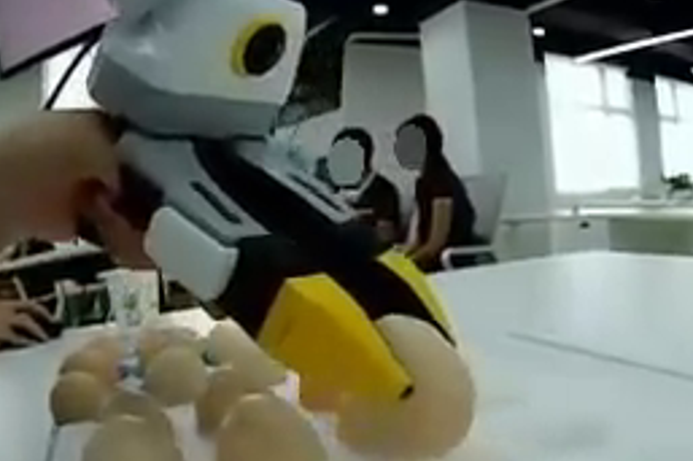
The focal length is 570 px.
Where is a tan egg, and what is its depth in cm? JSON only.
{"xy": [427, 424], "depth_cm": 18.5}
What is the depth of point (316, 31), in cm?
191.8
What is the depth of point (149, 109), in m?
0.19
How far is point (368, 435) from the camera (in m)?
0.19
